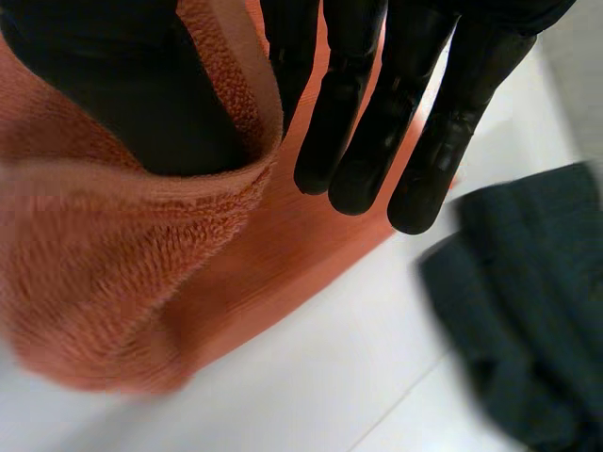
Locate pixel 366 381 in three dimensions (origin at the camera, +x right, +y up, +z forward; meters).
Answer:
(0.044, -0.103, 0.240)

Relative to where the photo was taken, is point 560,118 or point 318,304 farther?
point 560,118

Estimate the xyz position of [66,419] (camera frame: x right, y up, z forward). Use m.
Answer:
(-0.096, -0.081, 0.152)

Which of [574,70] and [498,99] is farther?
[574,70]

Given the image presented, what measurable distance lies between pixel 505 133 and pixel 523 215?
0.17 meters

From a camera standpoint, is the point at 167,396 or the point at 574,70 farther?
the point at 574,70

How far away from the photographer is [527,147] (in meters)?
0.46

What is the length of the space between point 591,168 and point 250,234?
35.8 cm

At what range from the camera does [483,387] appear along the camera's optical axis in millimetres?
270

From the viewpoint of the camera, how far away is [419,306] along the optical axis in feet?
0.92

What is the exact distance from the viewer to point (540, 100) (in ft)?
1.71

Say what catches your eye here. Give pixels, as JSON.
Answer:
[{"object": "towel", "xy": [113, 253]}]

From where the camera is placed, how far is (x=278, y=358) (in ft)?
0.68

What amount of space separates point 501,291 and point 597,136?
17.03 inches

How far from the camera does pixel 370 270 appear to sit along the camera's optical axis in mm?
259

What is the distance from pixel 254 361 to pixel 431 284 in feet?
0.49

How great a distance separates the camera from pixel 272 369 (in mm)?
205

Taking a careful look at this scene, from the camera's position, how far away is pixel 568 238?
1.065 feet
